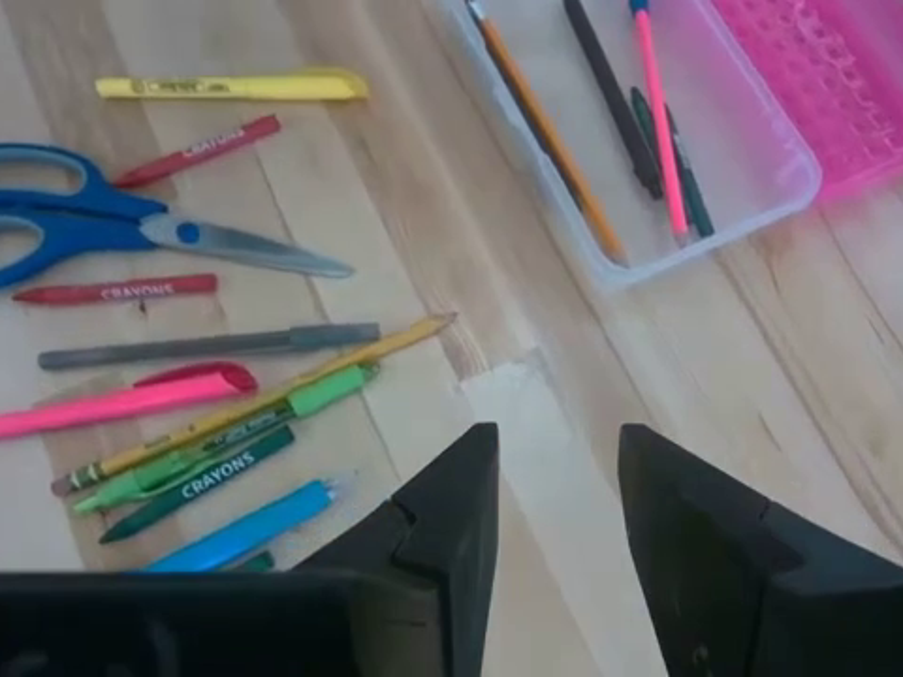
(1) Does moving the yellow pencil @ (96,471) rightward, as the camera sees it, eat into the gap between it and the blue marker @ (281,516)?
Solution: yes
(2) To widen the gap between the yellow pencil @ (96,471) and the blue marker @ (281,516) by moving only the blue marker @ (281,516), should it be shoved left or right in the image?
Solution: right
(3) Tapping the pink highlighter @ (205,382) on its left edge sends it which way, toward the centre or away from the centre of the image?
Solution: toward the centre
